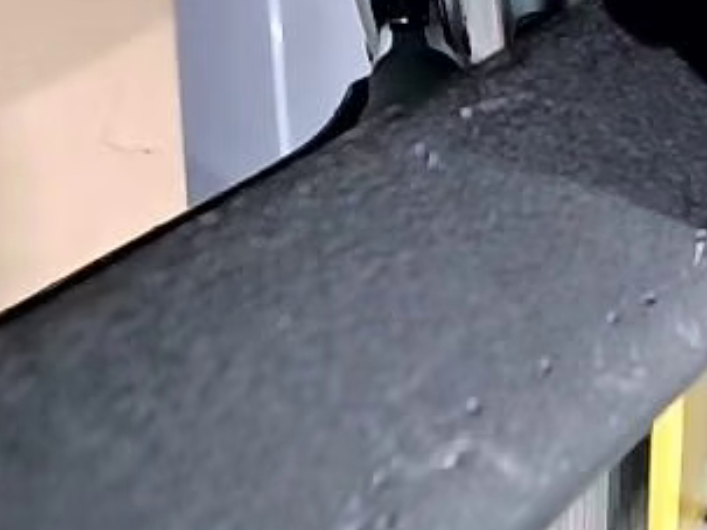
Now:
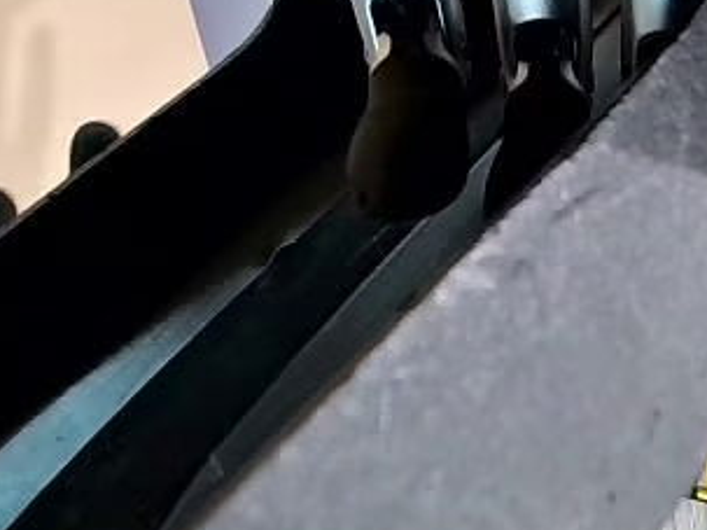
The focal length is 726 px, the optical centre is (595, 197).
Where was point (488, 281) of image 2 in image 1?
moved
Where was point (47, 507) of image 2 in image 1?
out of view
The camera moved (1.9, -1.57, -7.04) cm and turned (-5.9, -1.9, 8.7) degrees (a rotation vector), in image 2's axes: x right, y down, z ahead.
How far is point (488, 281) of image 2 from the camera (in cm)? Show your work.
Same point in image 1: it moved, so can't triangulate
Depth: about 7.7 cm
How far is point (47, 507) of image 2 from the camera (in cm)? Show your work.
Same point in image 1: out of view, so can't triangulate
Depth: about 9.7 cm
